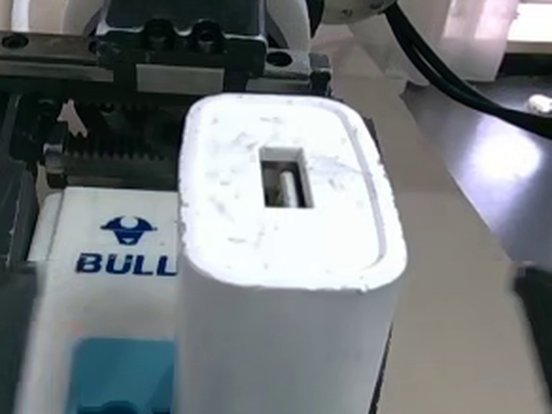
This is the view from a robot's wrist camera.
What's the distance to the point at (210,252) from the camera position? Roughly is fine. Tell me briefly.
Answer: 8 centimetres or so.
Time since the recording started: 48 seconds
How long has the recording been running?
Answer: 48 seconds
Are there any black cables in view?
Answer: Yes, there are black cables at the upper right.
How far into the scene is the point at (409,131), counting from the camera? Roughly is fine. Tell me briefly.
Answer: The camera is 28 centimetres from the point at (409,131).
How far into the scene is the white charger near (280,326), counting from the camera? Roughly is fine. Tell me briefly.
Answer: About 8 centimetres from the camera.
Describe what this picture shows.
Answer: A white block-shaped object with rounded corners and a rectangular slot in its top stands in front of some black machinery, next to a white and blue item with printed lettering.
